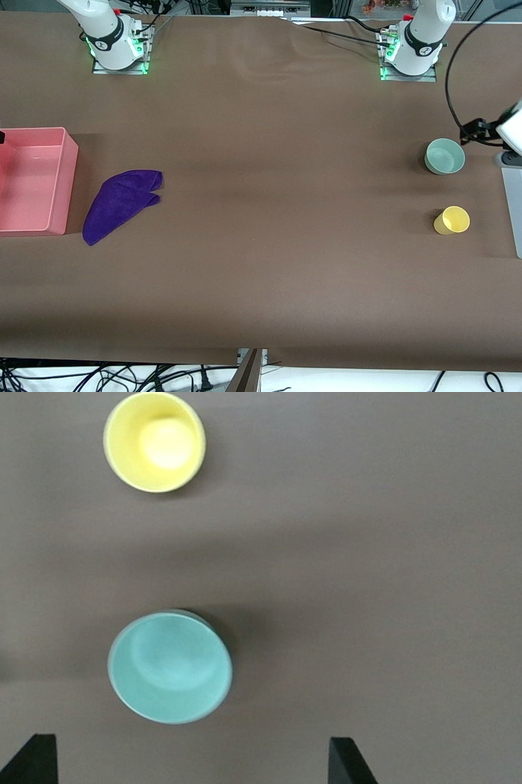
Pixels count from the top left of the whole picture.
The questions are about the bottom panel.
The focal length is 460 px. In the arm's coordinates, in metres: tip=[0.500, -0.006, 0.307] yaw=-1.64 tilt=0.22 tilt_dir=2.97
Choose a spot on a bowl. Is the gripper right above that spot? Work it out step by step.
Bowl: pixel (170, 665)
Going straight down, the gripper lands at: (220, 539)
Offset right in the picture ≈ -0.054 m
Offset up in the picture ≈ -0.129 m
Picture right, in the arm's axes = (cos(yaw), sin(yaw)) = (cos(-1.64), sin(-1.64)) = (-0.069, -0.998)
Picture up, in the arm's axes = (-sin(yaw), cos(yaw)) = (0.998, -0.069)
Move = offset right × picture right + offset up × picture up = -0.054 × (-0.069, -0.998) + (-0.129) × (0.998, -0.069) = (-0.125, 0.063) m
New position = tip + move = (0.500, -0.006) + (-0.125, 0.063) = (0.375, 0.057) m
Length of the move = √((-0.125)² + 0.063²) = 0.140 m
Lined up (within 0.02 m)? 0.140 ≥ 0.02, so no
